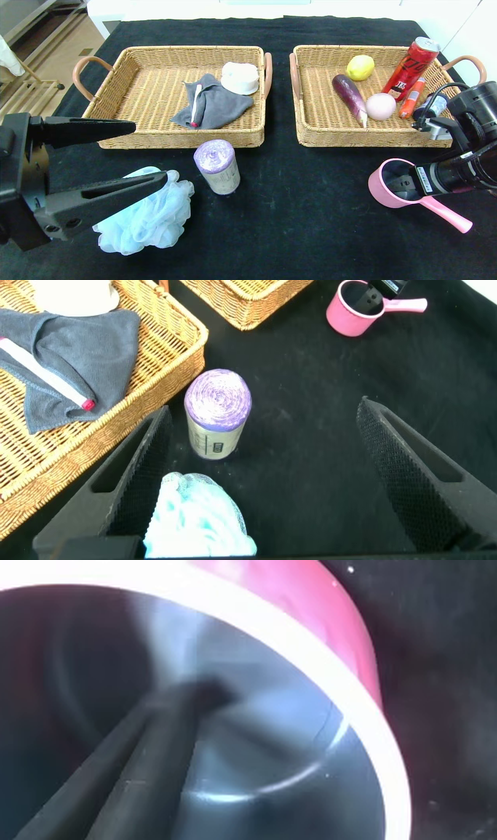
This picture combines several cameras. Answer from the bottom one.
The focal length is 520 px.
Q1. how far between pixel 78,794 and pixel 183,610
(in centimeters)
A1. About 4.8 cm, straight-line.

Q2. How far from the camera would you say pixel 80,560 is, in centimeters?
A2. Looks like 6.8 cm.

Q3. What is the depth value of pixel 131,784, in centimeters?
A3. 9.6 cm or so.

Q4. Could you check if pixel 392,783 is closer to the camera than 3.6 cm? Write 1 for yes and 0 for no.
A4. 0

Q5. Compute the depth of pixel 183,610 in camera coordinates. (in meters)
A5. Roughly 0.123 m from the viewpoint.

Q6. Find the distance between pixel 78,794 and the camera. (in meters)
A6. It's 0.094 m away.

